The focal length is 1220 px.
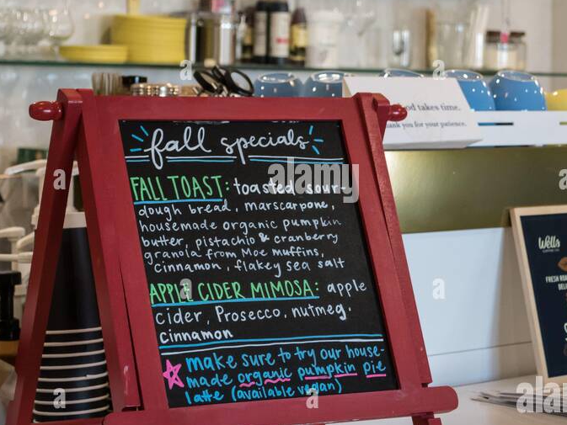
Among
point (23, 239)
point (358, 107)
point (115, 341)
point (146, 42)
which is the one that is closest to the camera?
point (115, 341)

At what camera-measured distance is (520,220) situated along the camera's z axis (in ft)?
7.60

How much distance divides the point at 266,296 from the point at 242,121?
246mm

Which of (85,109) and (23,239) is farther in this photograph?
(23,239)

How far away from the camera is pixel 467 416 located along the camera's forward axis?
80.7 inches

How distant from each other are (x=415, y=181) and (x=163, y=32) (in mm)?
2760

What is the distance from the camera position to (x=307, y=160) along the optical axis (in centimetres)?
170

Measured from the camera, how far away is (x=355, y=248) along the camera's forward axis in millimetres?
1686

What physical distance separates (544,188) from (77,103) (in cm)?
112

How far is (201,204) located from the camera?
163 cm

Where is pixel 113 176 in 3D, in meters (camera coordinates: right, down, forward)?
(-0.22, -0.05, 1.56)

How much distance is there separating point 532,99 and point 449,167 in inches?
11.7

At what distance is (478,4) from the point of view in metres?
5.91

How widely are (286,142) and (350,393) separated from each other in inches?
14.4

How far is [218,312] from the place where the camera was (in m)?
1.57

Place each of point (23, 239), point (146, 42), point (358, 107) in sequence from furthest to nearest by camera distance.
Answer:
point (146, 42) > point (23, 239) > point (358, 107)

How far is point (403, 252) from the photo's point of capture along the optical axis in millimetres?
1692

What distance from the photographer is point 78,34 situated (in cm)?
489

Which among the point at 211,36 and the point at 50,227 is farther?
the point at 211,36

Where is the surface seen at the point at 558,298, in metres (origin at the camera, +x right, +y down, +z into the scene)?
(0.53, 0.16, 2.32)

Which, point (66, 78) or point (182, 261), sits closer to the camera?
point (182, 261)

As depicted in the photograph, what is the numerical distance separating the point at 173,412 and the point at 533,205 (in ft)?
3.68

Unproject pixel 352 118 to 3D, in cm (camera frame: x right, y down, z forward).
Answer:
(10, -13, 174)
